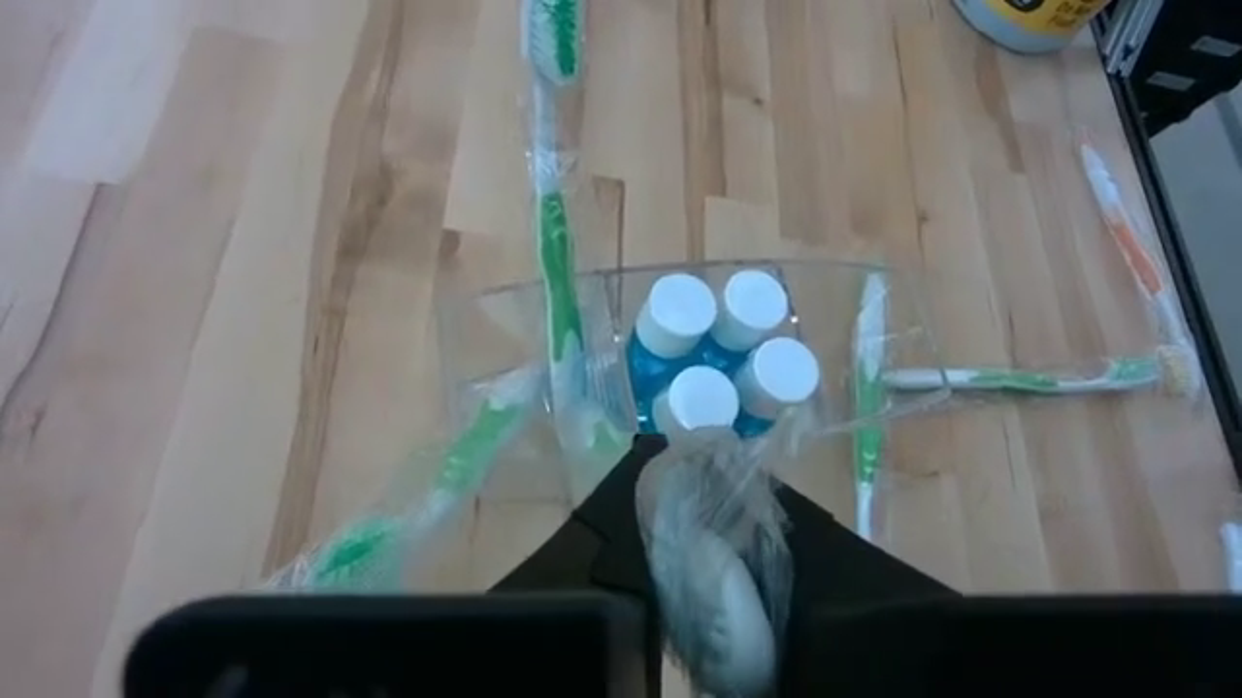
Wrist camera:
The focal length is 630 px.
Suppose a toss meant for the toothbrush located at [1175, 355] hit the white cap located at [674, 320] instead. Did it go wide to the left or right of the target, as seen by the camera? left
Moving the toothbrush located at [1175, 355] only sideways to close the gap with the white cap located at [674, 320], does it go left or right? left
Under the convention that brightness falls off with distance from the lens in a depth image, which object shows up more brightly, the toothbrush located at [1175, 355] or the white cap located at [674, 320]? the white cap
